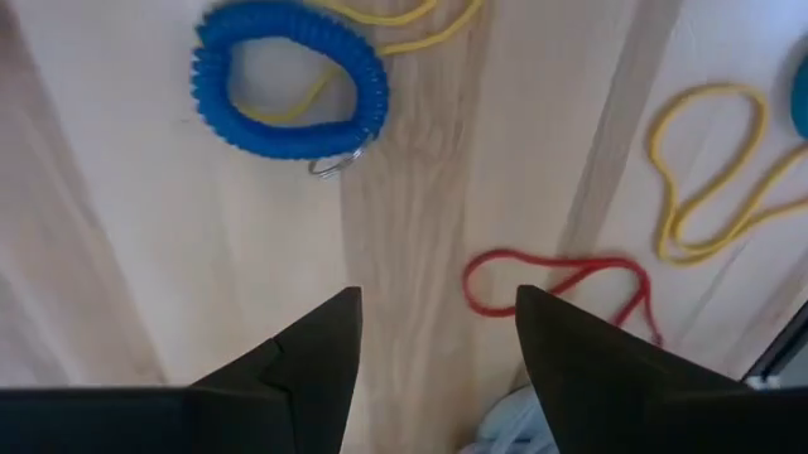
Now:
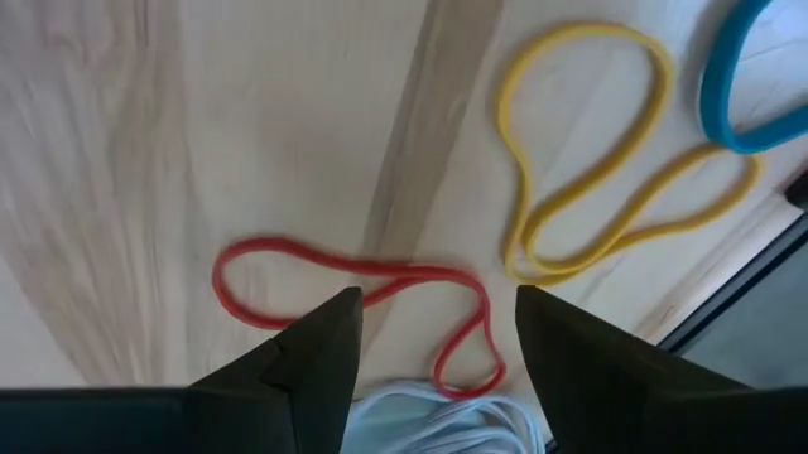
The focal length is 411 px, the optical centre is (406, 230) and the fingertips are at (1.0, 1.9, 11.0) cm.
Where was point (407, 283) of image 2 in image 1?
[589, 272]
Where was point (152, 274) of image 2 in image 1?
[423, 289]
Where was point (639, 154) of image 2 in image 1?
[751, 158]
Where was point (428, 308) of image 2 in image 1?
[602, 290]
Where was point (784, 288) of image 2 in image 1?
out of view
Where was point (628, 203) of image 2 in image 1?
[749, 194]
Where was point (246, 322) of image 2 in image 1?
[476, 313]
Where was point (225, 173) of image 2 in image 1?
[481, 211]
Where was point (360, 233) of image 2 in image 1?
[557, 240]
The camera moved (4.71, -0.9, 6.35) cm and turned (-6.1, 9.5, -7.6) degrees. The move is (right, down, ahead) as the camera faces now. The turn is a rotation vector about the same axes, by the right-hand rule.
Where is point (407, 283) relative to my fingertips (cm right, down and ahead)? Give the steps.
In image 1: (589, 272)
Lens distortion: small
Corrected for the turn = (589, 272) rotated by (6.1, -9.5, 7.6) degrees = (508, 245)
Disparity in x = 508 - 407 = 101 px
Pixels from centre = 508 - 406 = 102 px
Depth = (focal length × move right - pixels from centre × move ahead) / disparity = (411 × 4.71 - 102 × 6.35) / 101 = (1935.81 - 647.7) / 101 = 1288.11 / 101 = 12.8 cm
Right of the camera = (x - centre x) × depth / focal length = (407 - 406) × 12.8 / 411 = 0.0 cm
Down from the camera = (y - centre y) × depth / focal length = (283 - 230) × 12.8 / 411 = 1.7 cm
From the fingertips = (right, down, depth) - fingertips = (0.0, 1.7, 12.8) - (1.0, 1.9, 11.0) = (-1.0, -0.2, 1.8) cm
Would closing now pinch that exact spot? no
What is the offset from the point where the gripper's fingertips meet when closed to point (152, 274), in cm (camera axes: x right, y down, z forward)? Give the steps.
In image 1: (423, 289)
Lens distortion: small
Corrected for the turn = (423, 289) rotated by (6.1, -9.5, 7.6) degrees = (350, 242)
Disparity in x = 350 - 152 = 198 px
Pixels from centre = 350 - 406 = -56 px
Depth = (focal length × move right - pixels from centre × move ahead) / disparity = (411 × 4.71 - (-56) × 6.35) / 198 = (1935.81 - (-355.6)) / 198 = 2291.41 / 198 = 11.6 cm
Right of the camera = (x - centre x) × depth / focal length = (152 - 406) × 11.6 / 411 = -7.2 cm
Down from the camera = (y - centre y) × depth / focal length = (274 - 230) × 11.6 / 411 = 1.2 cm
From the fingertips = (right, down, depth) - fingertips = (-7.2, 1.2, 11.6) - (1.0, 1.9, 11.0) = (-8.2, -0.7, 0.6) cm
Would closing now pinch that exact spot? no
